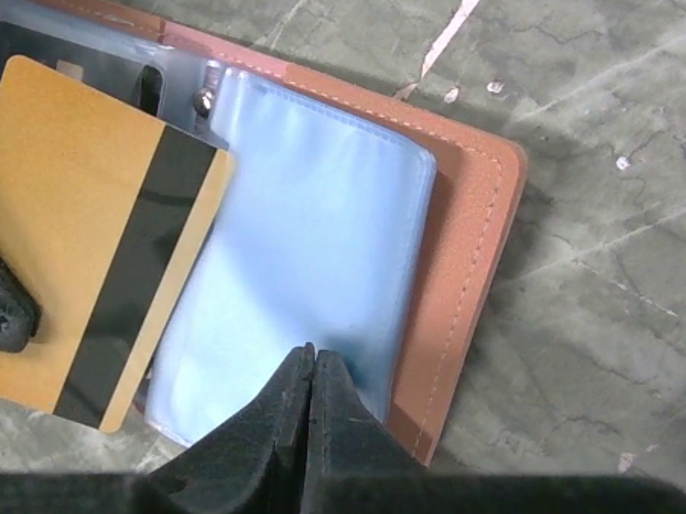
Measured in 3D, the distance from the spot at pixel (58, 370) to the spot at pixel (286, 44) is 10.0 centimeters.
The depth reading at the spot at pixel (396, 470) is 7.9 centimeters.
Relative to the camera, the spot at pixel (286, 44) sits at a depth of 15.4 centimeters.
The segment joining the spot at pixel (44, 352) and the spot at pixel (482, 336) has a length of 11.0 centimeters.
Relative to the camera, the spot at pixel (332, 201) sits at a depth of 14.3 centimeters.
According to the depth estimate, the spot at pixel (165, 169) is 15.4 centimeters from the camera.
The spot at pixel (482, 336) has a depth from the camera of 14.1 centimeters.
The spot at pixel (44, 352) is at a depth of 16.7 centimeters.
